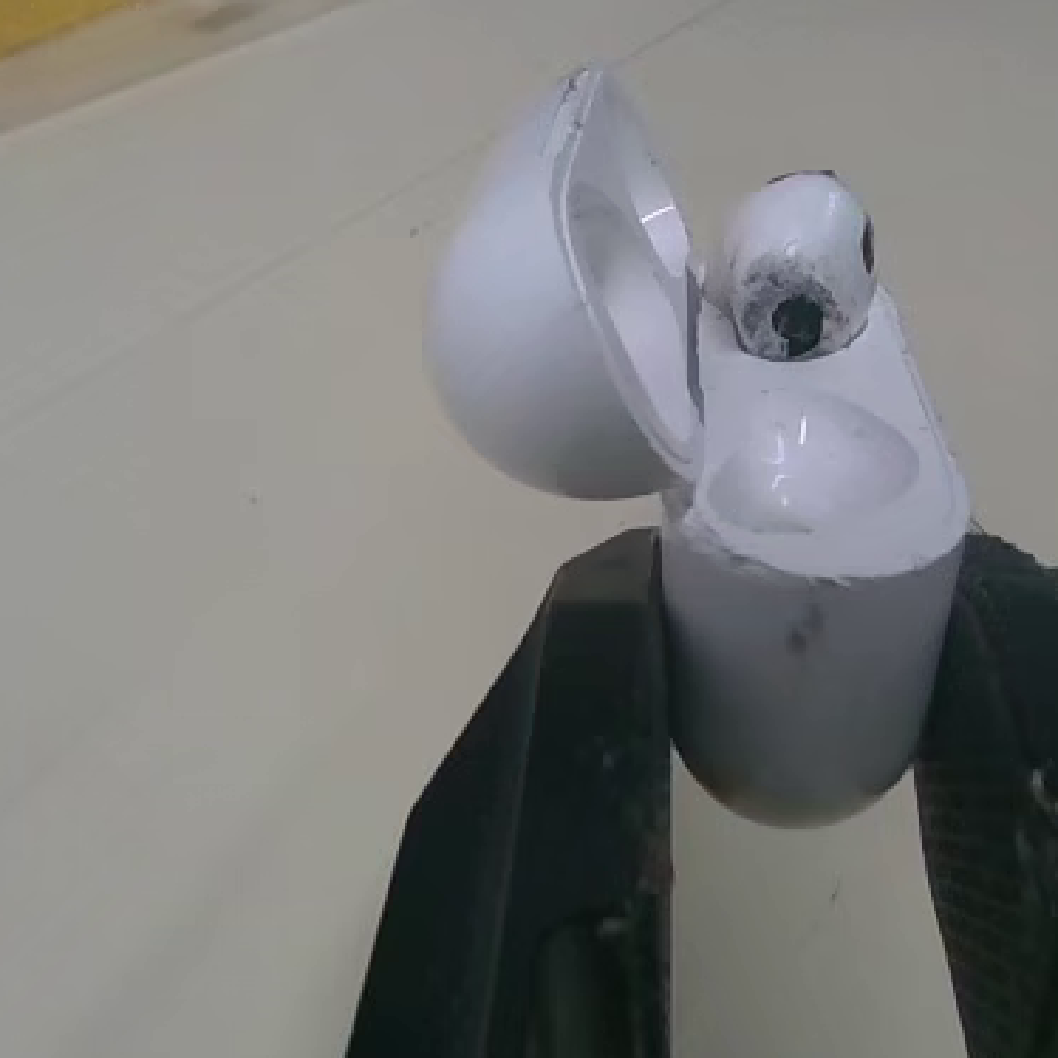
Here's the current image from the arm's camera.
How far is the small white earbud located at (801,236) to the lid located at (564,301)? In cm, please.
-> 2.0 cm
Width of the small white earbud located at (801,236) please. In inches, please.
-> 0.4 in
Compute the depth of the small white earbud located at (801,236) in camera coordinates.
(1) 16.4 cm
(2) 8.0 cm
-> (2)
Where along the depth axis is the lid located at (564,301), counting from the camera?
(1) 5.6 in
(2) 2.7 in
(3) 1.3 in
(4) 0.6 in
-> (2)
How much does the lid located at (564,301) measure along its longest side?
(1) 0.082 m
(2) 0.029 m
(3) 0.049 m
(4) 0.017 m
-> (2)
